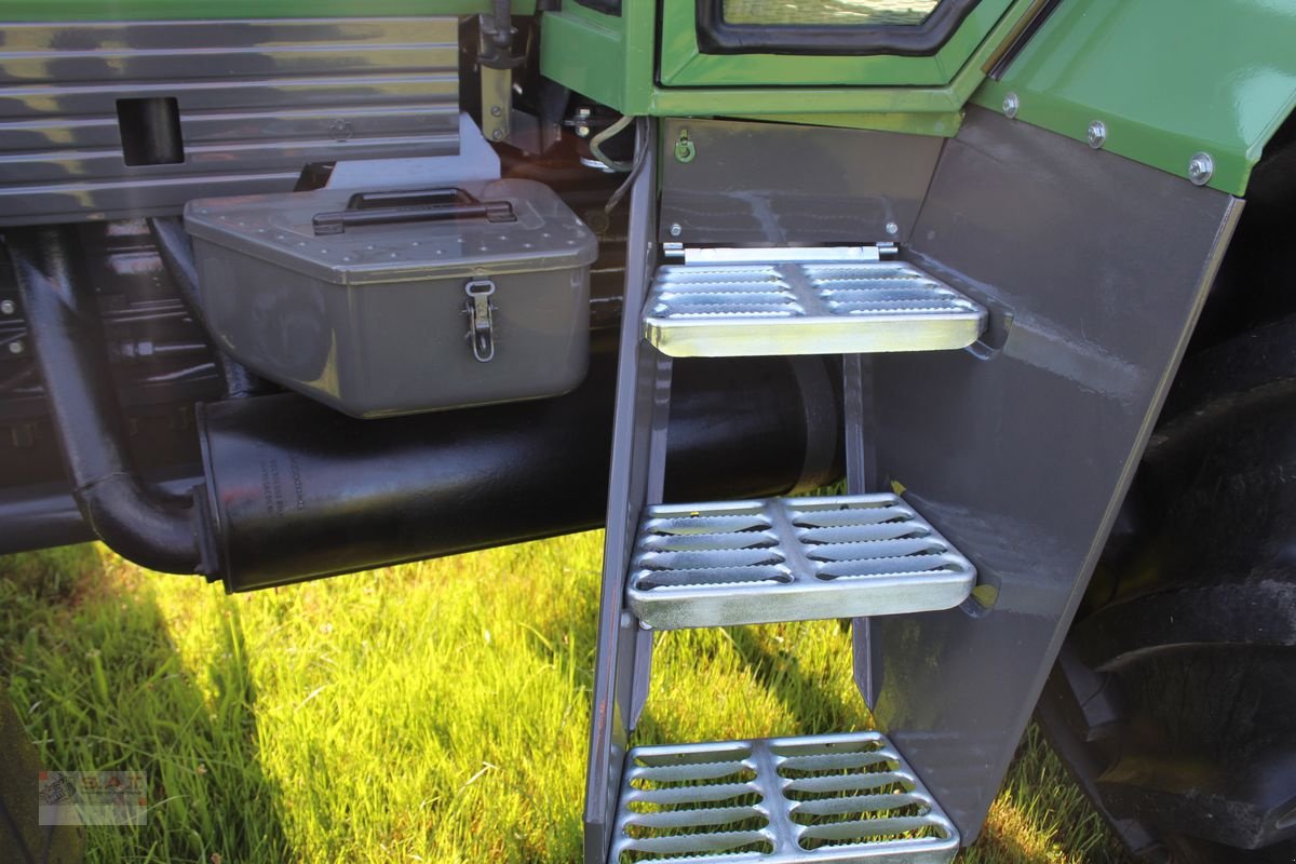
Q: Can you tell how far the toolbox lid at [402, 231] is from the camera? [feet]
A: The toolbox lid at [402, 231] sits 6 ft from the camera.
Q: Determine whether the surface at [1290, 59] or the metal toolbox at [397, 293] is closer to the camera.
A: For the surface at [1290, 59] versus the metal toolbox at [397, 293], closer to the camera is the surface at [1290, 59].
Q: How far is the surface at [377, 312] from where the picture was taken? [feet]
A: The image puts the surface at [377, 312] at a depth of 6 ft.
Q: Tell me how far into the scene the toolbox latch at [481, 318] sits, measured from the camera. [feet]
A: Seen from the camera, the toolbox latch at [481, 318] lies at a depth of 6 ft.
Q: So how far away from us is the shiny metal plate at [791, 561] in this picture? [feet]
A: The camera sees the shiny metal plate at [791, 561] at a depth of 6 ft.
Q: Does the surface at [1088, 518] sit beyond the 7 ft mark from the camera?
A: No.
